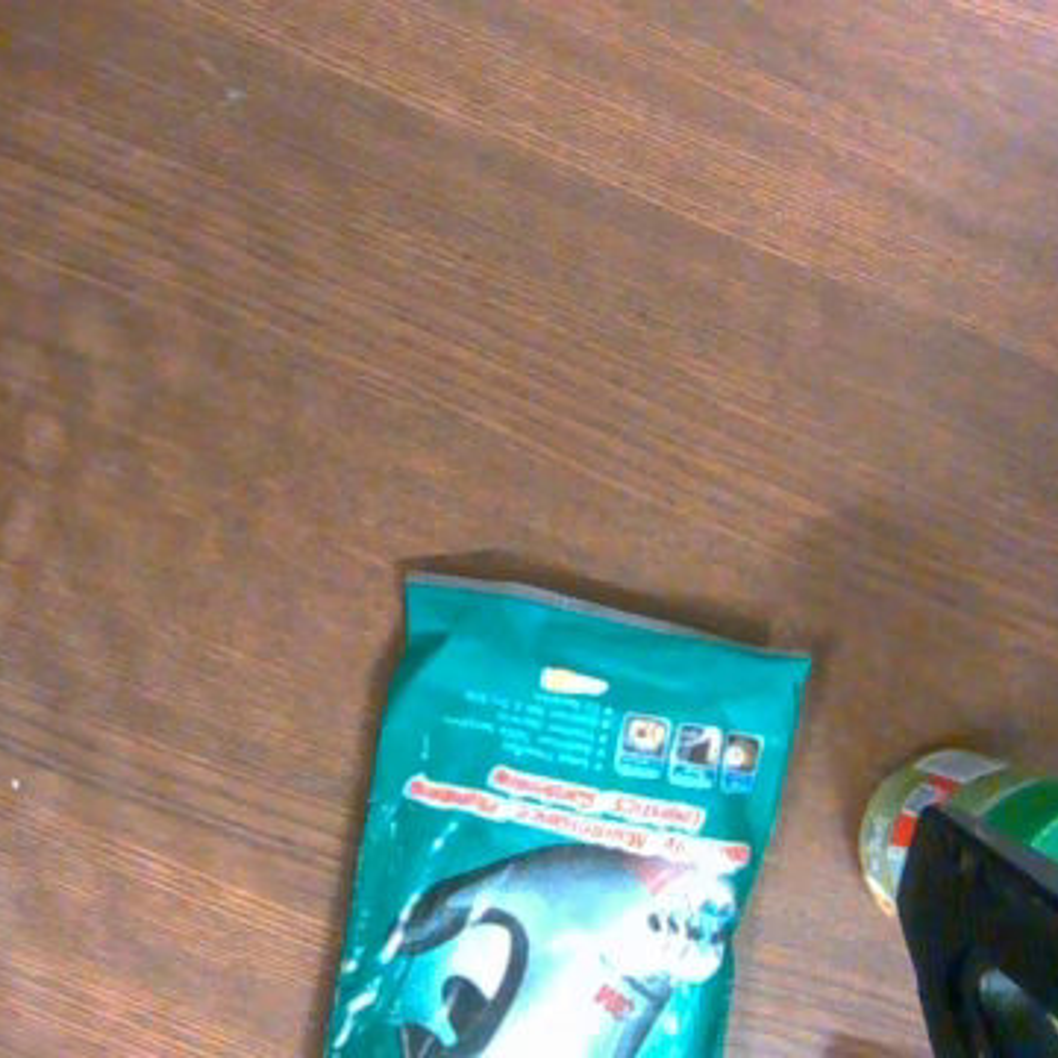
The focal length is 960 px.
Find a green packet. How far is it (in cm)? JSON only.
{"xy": [589, 724], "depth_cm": 31.2}
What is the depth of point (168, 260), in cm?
34.4
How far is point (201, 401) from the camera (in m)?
0.340
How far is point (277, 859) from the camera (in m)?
0.327
